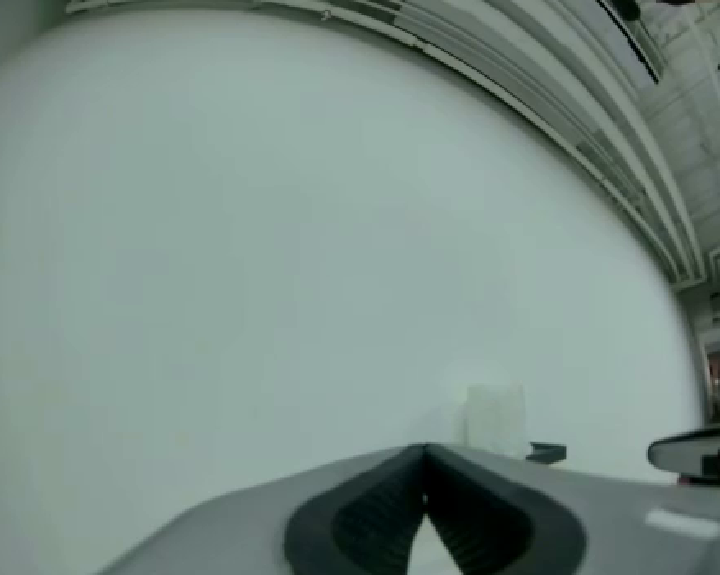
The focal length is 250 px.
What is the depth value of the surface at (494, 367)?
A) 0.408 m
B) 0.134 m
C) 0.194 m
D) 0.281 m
A

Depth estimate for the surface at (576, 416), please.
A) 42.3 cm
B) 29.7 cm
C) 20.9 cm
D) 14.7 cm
A

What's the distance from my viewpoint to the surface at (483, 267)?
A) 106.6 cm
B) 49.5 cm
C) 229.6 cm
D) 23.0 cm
B

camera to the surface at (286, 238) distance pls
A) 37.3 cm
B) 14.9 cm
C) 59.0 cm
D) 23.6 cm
A

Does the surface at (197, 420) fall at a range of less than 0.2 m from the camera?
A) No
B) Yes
A

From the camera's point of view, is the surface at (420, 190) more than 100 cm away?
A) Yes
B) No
B

